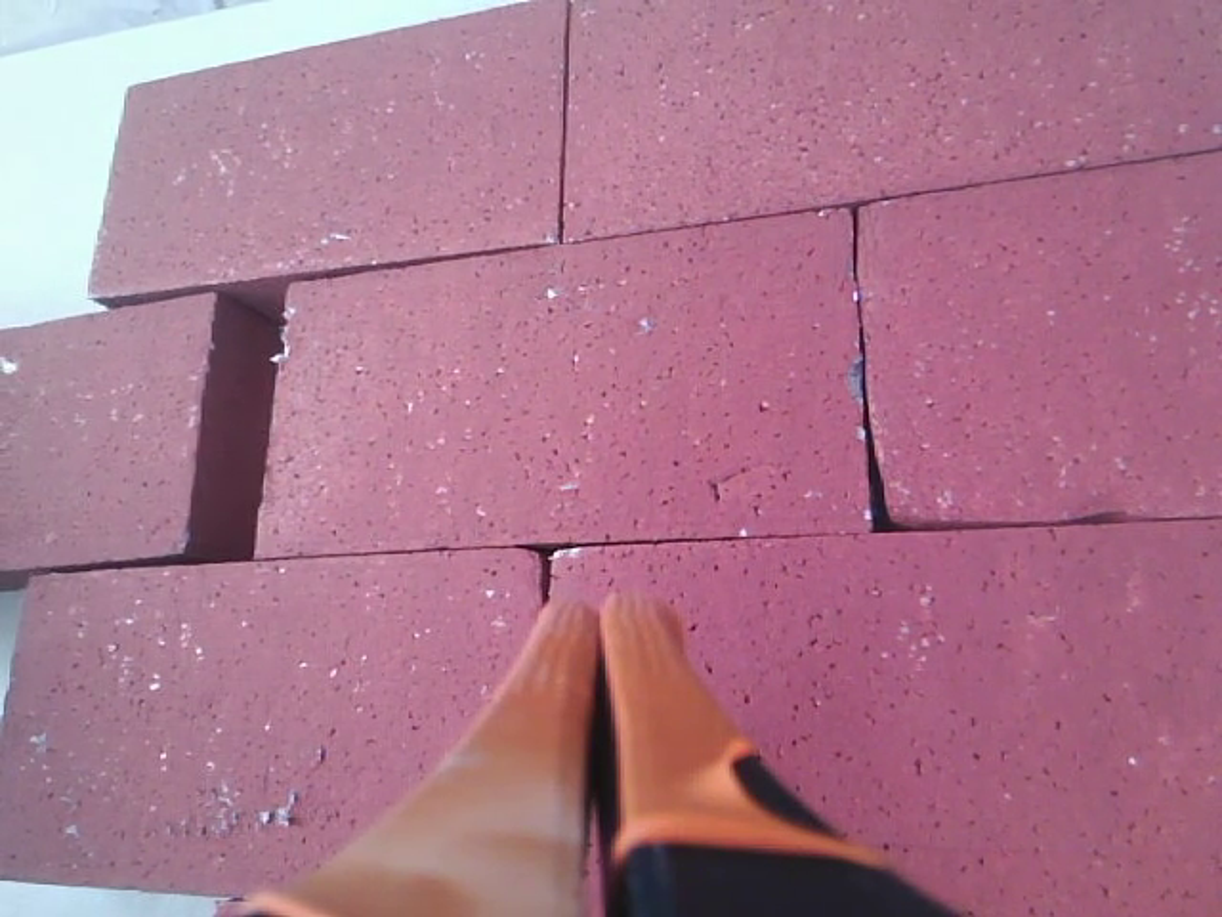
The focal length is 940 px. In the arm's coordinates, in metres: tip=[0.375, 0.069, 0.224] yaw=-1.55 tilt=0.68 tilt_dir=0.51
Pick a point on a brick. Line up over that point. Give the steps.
Brick: at (1045, 314)
Going straight down, the gripper lands at: (813, 657)
Gap right in the picture ≈ 0.077 m
Gap up in the picture ≈ 0.109 m
Picture right, in the arm's axes = (cos(yaw), sin(yaw)) = (cos(-1.55), sin(-1.55)) = (0.021, -1.000)
Picture up, in the arm's axes = (-sin(yaw), cos(yaw)) = (1.000, 0.021)
Move = gap right × picture right + gap up × picture up = 0.077 × (0.021, -1.000) + 0.109 × (1.000, 0.021) = (0.111, -0.075) m
New position = tip + move = (0.375, 0.069) + (0.111, -0.075) = (0.486, -0.006) m
Length of the move = √(0.111² + (-0.075)²) = 0.134 m
Lined up already (within 0.02 m)? 0.134 ≥ 0.02, so no
